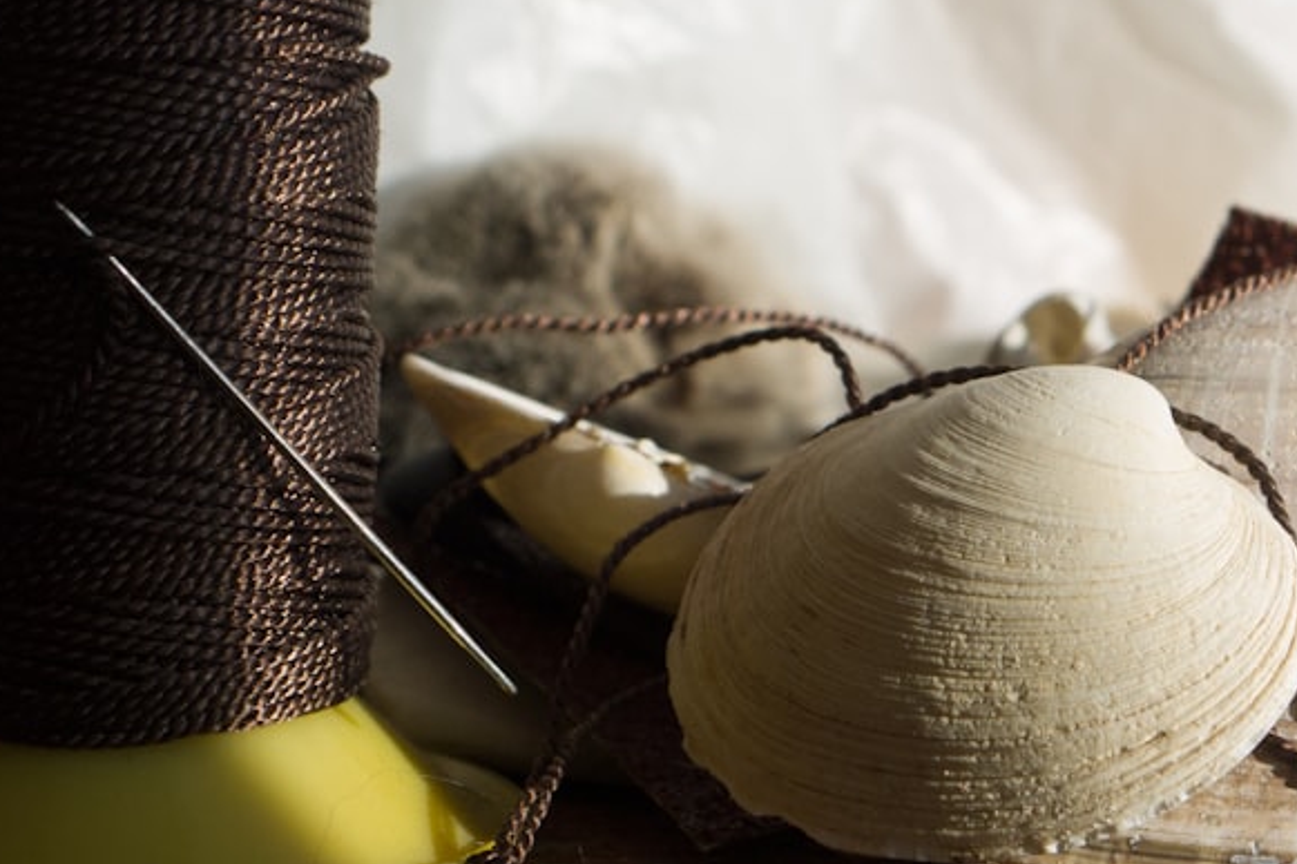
the small white shell @ (x=987, y=621) camera distance	17.9 cm
the sewing needle @ (x=298, y=458) camera distance	18.9 cm
the surface at (x=253, y=501) z distance from camera	19.0 cm
the surface at (x=97, y=715) distance from viewpoint	18.5 cm
the surface at (x=1175, y=487) z distance from camera	18.4 cm
the surface at (x=253, y=168) z-depth	18.7 cm
the sewing needle @ (x=298, y=458) ↔ the small white shell @ (x=987, y=621) distance	4.7 cm
Distance (the surface at (x=97, y=715), the surface at (x=253, y=501))	1.7 cm
